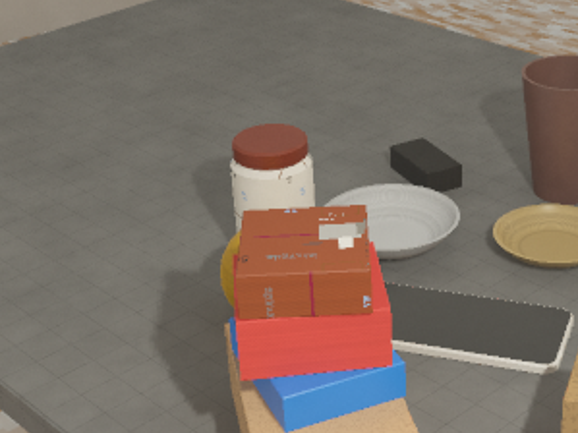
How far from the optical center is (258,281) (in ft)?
2.219

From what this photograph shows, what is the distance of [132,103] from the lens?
4.235ft

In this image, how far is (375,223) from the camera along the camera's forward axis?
3.330ft

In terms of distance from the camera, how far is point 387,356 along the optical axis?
704 mm

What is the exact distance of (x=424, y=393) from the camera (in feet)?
2.662

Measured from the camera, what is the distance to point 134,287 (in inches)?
37.72

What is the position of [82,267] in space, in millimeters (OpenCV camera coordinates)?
(-166, 41, 990)

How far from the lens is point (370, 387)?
2.327ft

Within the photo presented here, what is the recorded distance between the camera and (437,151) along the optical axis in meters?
1.086

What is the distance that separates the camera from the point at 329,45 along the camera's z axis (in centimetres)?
141.0
